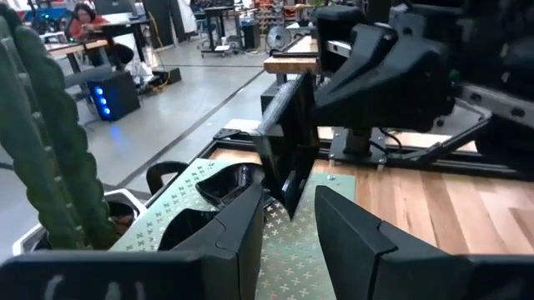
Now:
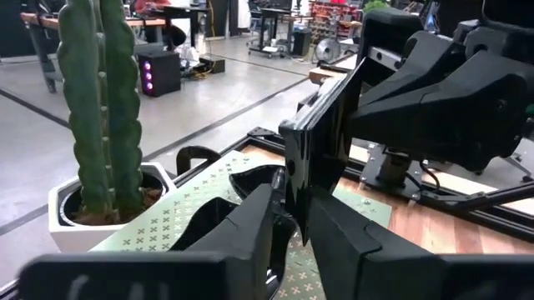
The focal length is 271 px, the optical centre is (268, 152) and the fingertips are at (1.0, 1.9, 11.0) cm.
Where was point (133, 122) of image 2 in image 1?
[85, 155]
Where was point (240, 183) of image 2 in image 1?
[208, 189]
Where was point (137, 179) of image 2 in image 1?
[104, 210]
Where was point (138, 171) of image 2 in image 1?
[103, 202]
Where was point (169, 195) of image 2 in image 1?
[141, 218]
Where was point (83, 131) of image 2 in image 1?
[31, 176]
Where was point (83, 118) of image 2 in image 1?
[30, 163]
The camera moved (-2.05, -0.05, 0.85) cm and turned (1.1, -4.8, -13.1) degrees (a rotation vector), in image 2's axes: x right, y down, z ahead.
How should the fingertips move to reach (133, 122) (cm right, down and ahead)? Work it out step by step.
Match in image 1: (85, 155)
Lens distortion: small, but the parallax is too slight for a reliable depth
Estimated depth ≈ 29.0 cm
Right of the camera = (x − centre x) × depth ÷ focal length = (133 − 268) × 29.0 ÷ 271 = -14.4 cm
Down from the camera = (y − centre y) × depth ÷ focal length = (122 − 152) × 29.0 ÷ 271 = -3.2 cm
From the fingertips = (right, down, depth) − fingertips = (-14.4, -3.2, 29.0) − (1.0, 1.9, 11.0) = (-15.4, -5.1, 18.0) cm
Would closing now pinch that exact spot? no
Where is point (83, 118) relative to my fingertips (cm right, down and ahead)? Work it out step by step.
Match in image 1: (30, 163)
Lens distortion: small, but the parallax is too slight for a reliable depth
Estimated depth ≈ 26.5 cm
Right of the camera ≈ -18.3 cm
Down from the camera ≈ -3.3 cm
From the fingertips = (right, down, depth) − fingertips = (-18.3, -3.3, 26.5) − (1.0, 1.9, 11.0) = (-19.3, -5.2, 15.5) cm
Would closing now pinch that exact spot? no
